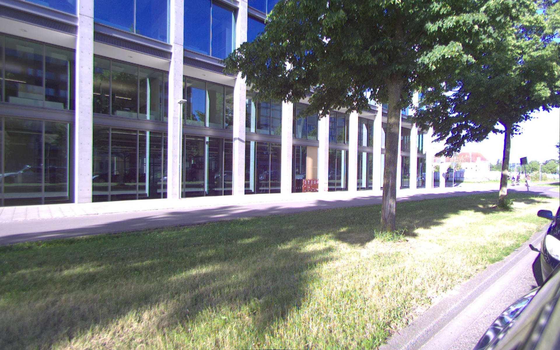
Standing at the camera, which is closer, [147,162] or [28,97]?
[147,162]

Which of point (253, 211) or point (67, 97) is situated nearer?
point (253, 211)

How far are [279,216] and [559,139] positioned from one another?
48.6 metres

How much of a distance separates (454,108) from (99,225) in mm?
15564

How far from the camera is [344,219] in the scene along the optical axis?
29.7 ft

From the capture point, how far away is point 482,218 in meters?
9.28

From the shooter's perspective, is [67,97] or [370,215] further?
[67,97]

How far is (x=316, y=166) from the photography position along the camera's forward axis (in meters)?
23.5

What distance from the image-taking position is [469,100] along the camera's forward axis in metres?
12.0

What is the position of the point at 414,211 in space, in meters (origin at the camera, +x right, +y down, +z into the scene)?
(5.17, 1.45, 10.85)

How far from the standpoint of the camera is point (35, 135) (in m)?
12.2

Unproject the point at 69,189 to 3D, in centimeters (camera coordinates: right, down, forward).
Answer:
(-929, 78, 1300)

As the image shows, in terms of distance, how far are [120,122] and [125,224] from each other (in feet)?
26.2

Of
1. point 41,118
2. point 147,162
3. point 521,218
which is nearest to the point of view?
point 521,218

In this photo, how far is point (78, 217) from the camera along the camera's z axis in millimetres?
8607

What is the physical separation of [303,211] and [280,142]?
10547mm

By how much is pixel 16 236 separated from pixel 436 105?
15617 millimetres

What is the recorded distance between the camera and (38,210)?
31.4 ft

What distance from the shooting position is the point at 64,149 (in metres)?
12.8

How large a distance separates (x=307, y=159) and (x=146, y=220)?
15988mm

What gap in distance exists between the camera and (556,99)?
1154cm

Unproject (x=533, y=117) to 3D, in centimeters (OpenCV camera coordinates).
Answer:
(1161, -235, 1305)

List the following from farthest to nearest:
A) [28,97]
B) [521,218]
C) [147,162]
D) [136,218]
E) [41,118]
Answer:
[28,97] → [147,162] → [41,118] → [521,218] → [136,218]
